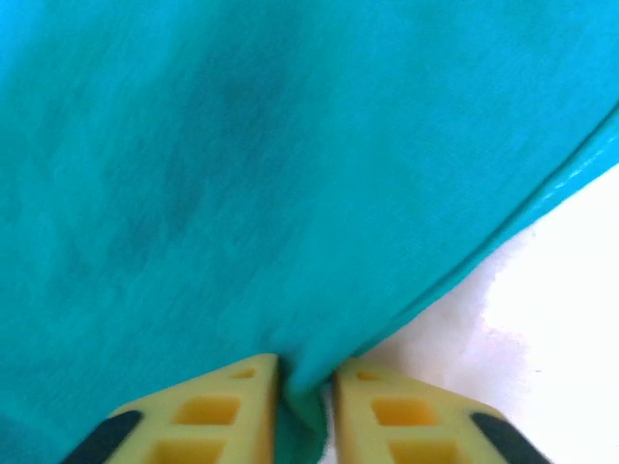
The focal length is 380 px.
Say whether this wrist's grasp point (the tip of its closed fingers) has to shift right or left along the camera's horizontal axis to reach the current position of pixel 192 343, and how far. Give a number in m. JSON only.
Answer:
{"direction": "left", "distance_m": 0.029}

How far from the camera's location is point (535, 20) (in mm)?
72

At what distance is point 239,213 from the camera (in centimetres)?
9.2

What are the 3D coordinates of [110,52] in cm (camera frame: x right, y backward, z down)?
(-4.7, -9.1, -4.4)

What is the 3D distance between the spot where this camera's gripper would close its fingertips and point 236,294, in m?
0.026

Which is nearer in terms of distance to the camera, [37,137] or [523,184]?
[523,184]

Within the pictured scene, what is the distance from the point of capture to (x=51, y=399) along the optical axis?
10.8 cm

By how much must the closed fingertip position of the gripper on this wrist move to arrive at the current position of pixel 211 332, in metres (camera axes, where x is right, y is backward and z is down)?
(-0.024, -0.003, -0.010)

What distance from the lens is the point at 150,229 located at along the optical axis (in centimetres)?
9.6

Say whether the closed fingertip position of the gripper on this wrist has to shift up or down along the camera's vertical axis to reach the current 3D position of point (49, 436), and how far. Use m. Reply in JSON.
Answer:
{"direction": "down", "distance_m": 0.024}

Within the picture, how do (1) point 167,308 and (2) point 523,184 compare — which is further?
(1) point 167,308

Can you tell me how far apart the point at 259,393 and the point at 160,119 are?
2.61 inches

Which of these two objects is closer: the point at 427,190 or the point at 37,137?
the point at 427,190

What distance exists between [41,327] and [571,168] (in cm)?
13.7

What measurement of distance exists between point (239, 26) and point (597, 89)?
0.073 metres

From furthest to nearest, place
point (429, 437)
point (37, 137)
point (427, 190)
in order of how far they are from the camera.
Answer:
point (37, 137)
point (427, 190)
point (429, 437)

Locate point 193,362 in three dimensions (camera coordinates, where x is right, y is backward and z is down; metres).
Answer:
(-0.028, -0.099, 0.033)

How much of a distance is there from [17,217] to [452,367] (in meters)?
0.121

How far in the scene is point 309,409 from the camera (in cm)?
8.8

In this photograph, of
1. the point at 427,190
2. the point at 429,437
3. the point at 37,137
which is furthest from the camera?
the point at 37,137

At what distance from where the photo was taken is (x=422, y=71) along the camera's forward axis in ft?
0.257

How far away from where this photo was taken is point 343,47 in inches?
3.19

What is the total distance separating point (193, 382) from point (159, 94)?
0.066m

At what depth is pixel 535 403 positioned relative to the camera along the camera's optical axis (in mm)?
84

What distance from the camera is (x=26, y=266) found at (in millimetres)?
106

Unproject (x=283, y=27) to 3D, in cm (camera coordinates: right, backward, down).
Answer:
(-0.4, -8.2, -4.5)

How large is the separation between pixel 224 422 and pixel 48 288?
69mm
